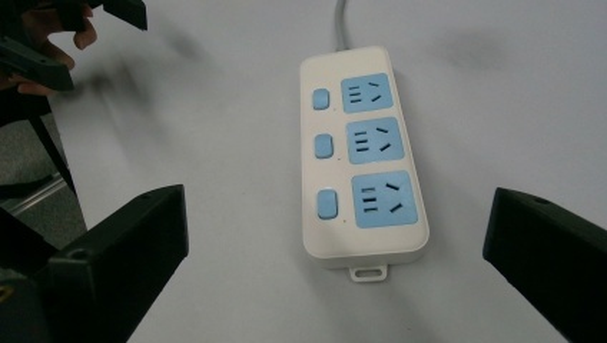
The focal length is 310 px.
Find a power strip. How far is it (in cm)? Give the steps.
Pixel: (362, 212)
Endpoints: (302, 178), (411, 155)
Apparent size = sqrt((411 - 302)^2 + (178 - 155)^2) = 111 px
Real size: about 6.9 cm
Distance from the camera = focal length * real size / apparent size = 310 * 6.9 / 111 = 19.3 cm
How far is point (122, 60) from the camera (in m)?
0.364
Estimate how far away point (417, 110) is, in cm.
24.3
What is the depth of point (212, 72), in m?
0.318
